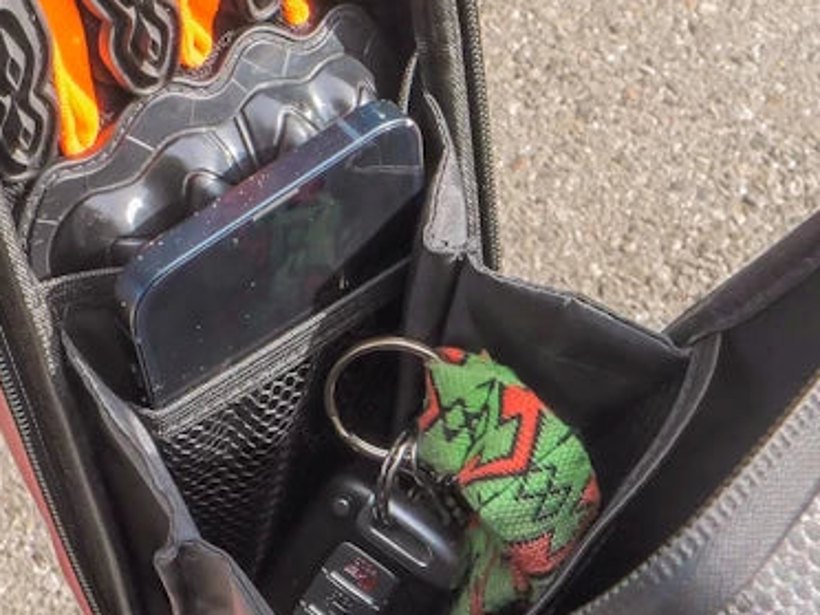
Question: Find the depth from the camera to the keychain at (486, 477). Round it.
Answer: About 61 centimeters.

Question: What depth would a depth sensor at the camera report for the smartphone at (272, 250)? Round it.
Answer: About 64 centimeters.

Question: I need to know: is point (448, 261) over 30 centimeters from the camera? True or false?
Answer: True.

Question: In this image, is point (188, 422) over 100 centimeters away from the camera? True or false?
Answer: False.

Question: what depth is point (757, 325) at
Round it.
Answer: About 60 centimeters.

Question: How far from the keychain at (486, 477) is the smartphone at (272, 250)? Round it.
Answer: About 7 centimeters.

